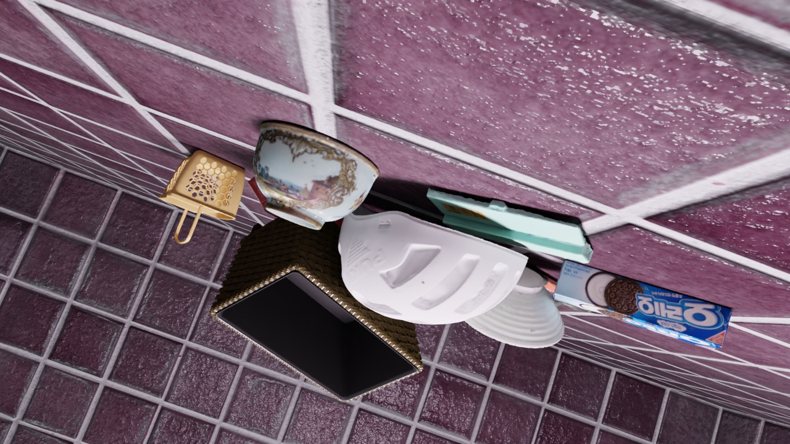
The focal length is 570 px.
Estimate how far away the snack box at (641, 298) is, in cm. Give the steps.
Edge pixels: (557, 280), (726, 330)
True span ≈ 25.1 cm
Span in the image = √((726 - 557)² + (330 - 280)²) = 176 px
Depth = focal length · true span / span in the image = 570 · 25.1 / 176 = 81.3 cm
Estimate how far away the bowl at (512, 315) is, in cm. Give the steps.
Edge pixels: (483, 334), (545, 278)
True span ≈ 12.8 cm
Span in the image = √((545 - 483)² + (334 - 278)²) = 84 px
Depth = focal length · true span / span in the image = 570 · 12.8 / 84 = 86.9 cm
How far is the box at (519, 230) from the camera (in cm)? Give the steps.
Edge pixels: (435, 205), (590, 245)
True span ≈ 19.7 cm
Span in the image = √((590 - 435)² + (245 - 205)²) = 160 px
Depth = focal length · true span / span in the image = 570 · 19.7 / 160 = 70.2 cm
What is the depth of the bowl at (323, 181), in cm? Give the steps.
Edge pixels: (259, 127), (378, 176)
True span ≈ 16.0 cm
Span in the image = √((378 - 259)² + (176 - 127)²) = 129 px
Depth = focal length · true span / span in the image = 570 · 16.0 / 129 = 70.7 cm
